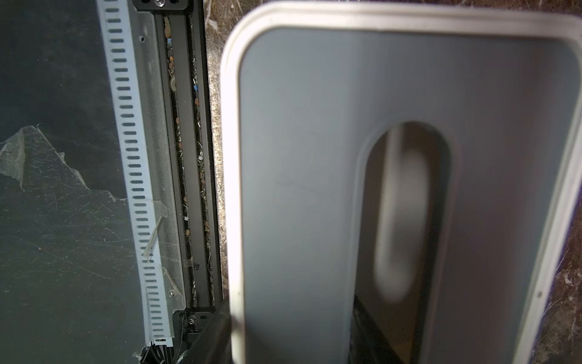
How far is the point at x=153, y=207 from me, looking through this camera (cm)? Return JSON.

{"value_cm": 31.4}

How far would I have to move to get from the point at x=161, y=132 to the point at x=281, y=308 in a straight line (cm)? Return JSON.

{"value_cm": 30.6}

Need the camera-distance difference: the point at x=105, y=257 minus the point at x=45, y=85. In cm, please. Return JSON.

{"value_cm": 5.0}

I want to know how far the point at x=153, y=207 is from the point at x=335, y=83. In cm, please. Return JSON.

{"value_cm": 34.2}

